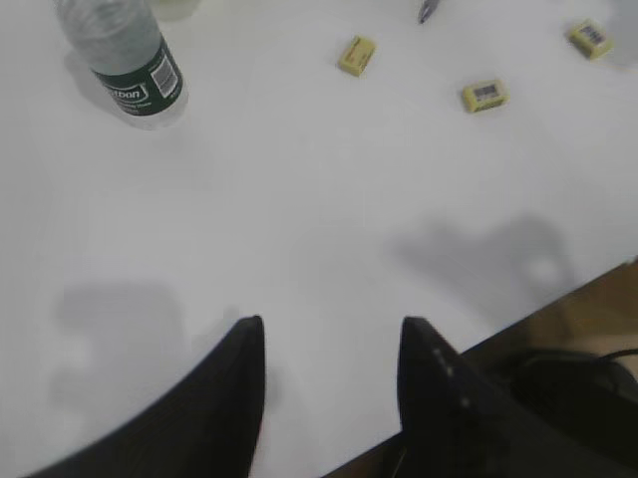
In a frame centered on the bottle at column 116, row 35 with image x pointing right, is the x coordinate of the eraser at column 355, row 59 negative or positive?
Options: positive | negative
positive
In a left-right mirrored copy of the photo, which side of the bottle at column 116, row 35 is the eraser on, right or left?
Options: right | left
left
